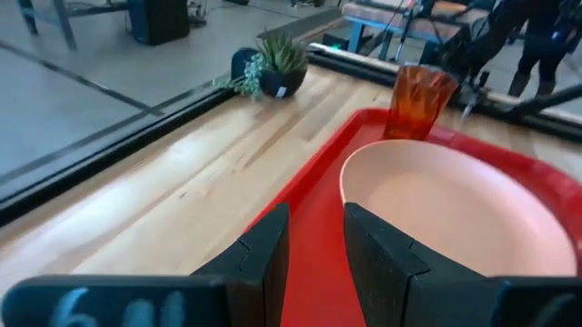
what is distance of the point at (366, 36) to the camera
Answer in a sentence.
Judging by eye, the point at (366, 36) is 1.726 metres from the camera.
Report the depth value at the point at (90, 183). Answer in a sentence.
The distance between the lens and the point at (90, 183) is 0.350 metres.
Estimate how far from the lens the point at (522, 306) is. Answer in a sentence.
The distance from the camera to the point at (522, 306) is 0.036 metres.
Range to the point at (346, 188)? Answer in a sentence.
The depth of the point at (346, 188) is 0.360 metres.
